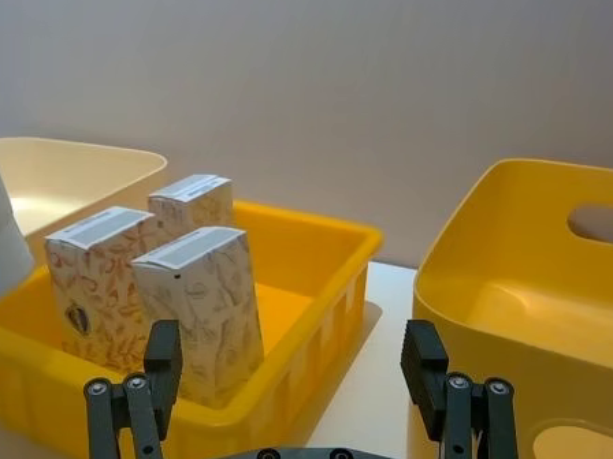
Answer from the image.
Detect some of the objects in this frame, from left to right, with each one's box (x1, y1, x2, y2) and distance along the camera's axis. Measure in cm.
- small patterned box: [45, 206, 163, 373]; 30.0 cm
- small patterned box: [133, 227, 264, 407]; 28.1 cm
- small patterned box: [148, 175, 233, 240]; 36.6 cm

